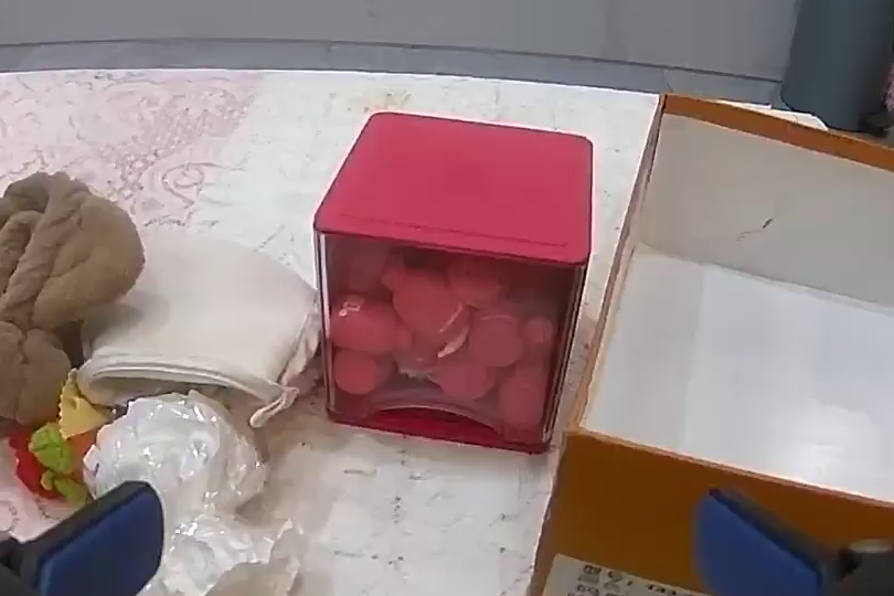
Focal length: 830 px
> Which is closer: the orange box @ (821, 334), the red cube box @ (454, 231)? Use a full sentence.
Between the orange box @ (821, 334) and the red cube box @ (454, 231), the one that comes first in depth is the red cube box.
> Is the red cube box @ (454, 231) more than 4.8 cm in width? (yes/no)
yes
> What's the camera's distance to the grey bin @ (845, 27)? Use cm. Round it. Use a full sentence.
The grey bin @ (845, 27) lies at roughly 153 cm from the camera.
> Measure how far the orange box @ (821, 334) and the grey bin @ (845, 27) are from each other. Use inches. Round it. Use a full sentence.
The Euclidean distance from the orange box @ (821, 334) to the grey bin @ (845, 27) measures 54 in.
